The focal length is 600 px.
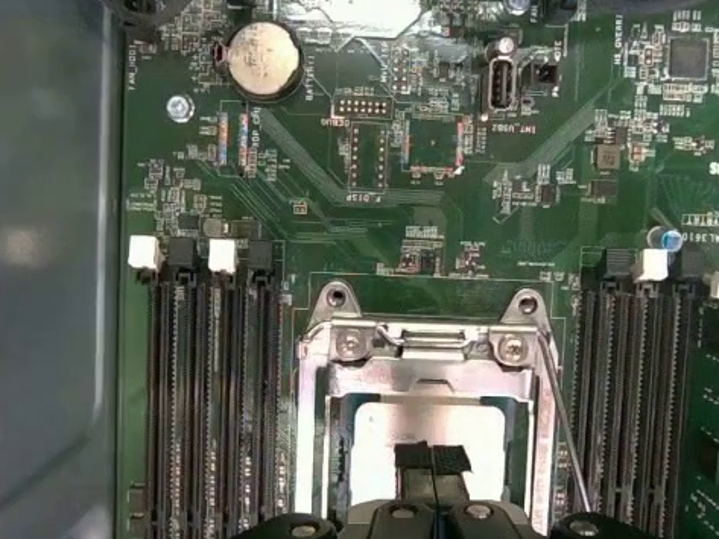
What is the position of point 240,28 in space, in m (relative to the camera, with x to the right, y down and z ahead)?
(-0.033, -0.067, 0.166)

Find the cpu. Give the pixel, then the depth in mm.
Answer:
(426,418), 173 mm

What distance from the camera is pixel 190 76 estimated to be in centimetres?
17.3

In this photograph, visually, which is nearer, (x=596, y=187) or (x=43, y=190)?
(x=43, y=190)

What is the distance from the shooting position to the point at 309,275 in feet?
0.58

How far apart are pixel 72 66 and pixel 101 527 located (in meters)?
0.13

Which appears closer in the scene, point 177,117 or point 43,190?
point 43,190

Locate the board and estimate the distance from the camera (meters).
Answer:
(414, 155), 0.174 meters

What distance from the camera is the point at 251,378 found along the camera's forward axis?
180mm

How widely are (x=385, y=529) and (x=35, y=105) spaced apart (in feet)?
0.39

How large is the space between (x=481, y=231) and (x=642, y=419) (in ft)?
0.25

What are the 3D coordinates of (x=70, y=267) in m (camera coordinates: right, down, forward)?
(-0.074, -0.001, 0.159)

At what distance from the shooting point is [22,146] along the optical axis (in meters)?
0.13

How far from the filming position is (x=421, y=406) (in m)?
0.17

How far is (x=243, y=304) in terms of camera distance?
177 millimetres

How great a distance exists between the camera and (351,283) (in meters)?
0.18

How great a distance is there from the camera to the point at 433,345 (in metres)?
0.17

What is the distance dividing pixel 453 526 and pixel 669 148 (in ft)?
0.42
